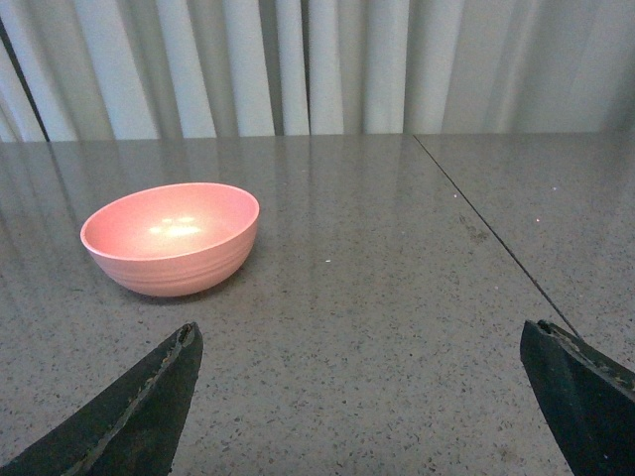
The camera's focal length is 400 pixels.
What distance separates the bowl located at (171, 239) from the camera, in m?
0.368
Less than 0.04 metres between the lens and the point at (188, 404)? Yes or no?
no
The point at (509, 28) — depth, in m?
0.661
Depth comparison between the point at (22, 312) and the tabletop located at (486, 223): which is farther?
tabletop located at (486, 223)
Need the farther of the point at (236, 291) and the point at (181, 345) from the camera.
point at (236, 291)
